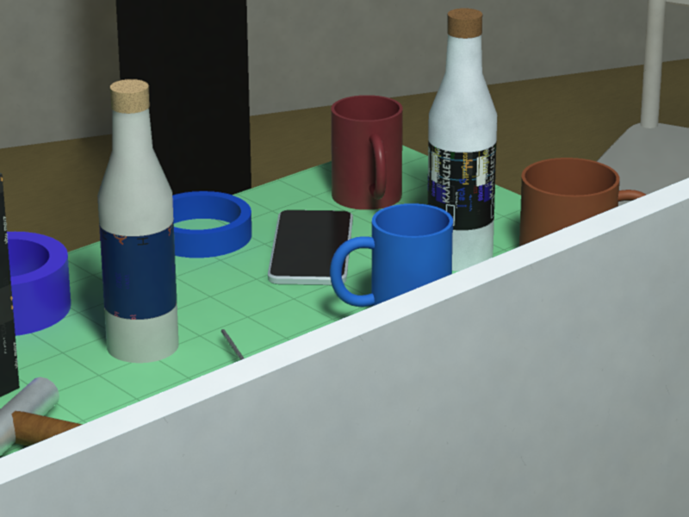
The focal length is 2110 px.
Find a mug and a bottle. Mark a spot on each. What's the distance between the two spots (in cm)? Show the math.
Mug: at (400, 252), depth ≈ 173.5 cm
Bottle: at (137, 236), depth ≈ 167.9 cm
Difference across the image ≈ 21.1 cm
Depth difference = 173.5 - 167.9 = 5.6 cm
Straight-line distance = √(difference across the image² + depth difference²) = √(21.1² + 5.6²) = 21.8 cm
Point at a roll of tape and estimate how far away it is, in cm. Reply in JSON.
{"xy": [211, 237], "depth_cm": 190.0}
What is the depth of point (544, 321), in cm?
122.8
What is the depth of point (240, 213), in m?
1.949
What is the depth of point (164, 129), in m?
3.543
